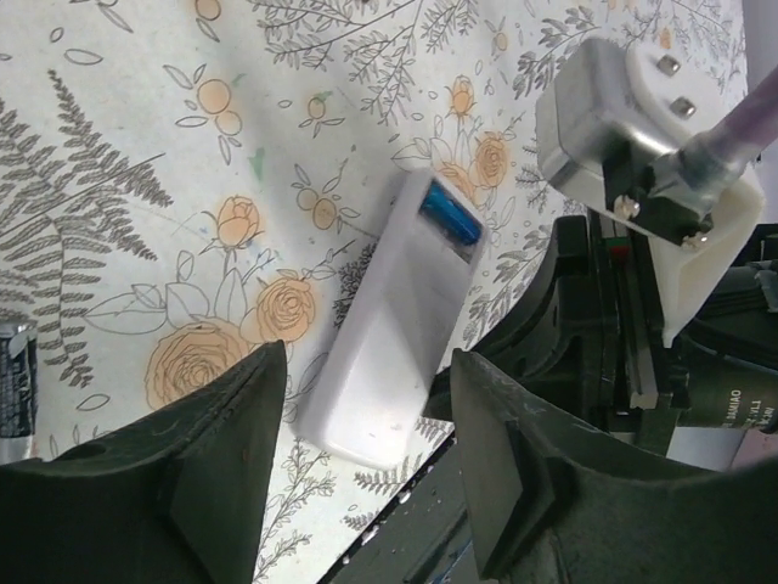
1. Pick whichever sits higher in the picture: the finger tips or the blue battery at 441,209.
The blue battery at 441,209.
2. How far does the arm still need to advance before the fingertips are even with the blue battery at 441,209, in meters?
0.103 meters.
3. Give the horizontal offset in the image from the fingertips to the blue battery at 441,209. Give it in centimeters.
Right by 3.1 centimeters.
